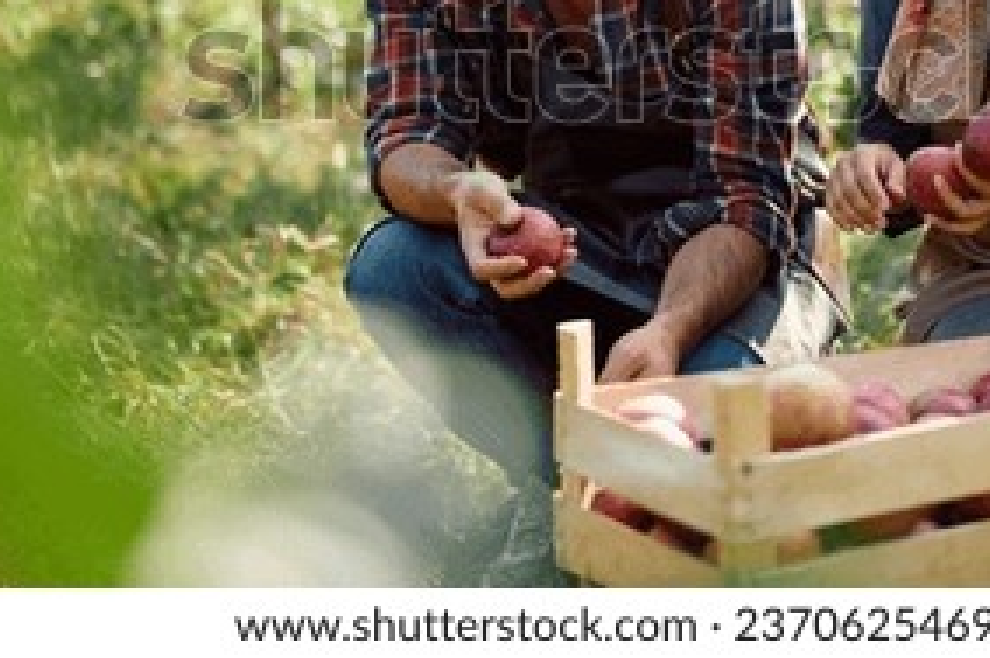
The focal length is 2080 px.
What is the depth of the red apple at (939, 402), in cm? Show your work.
Edge pixels: (909, 410), (975, 400)
Real size ≈ 6.6 cm
Size in pixels = sqrt((975 - 909)^2 + (410 - 400)^2) = 67 px
Depth = focal length * real size / size in pixels = 2080 * 6.6 / 67 = 204.9 cm
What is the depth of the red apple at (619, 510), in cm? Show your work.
Edge pixels: (592, 495), (653, 526)
Real size ≈ 6.2 cm
Size in pixels = sqrt((653 - 592)^2 + (526 - 495)^2) = 68 px
Depth = focal length * real size / size in pixels = 2080 * 6.2 / 68 = 189.6 cm
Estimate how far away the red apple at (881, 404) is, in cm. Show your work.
Edge pixels: (853, 407), (909, 407)
Real size ≈ 5.4 cm
Size in pixels = 909 - 853 = 56 px
Depth = focal length * real size / size in pixels = 2080 * 5.4 / 56 = 200.6 cm
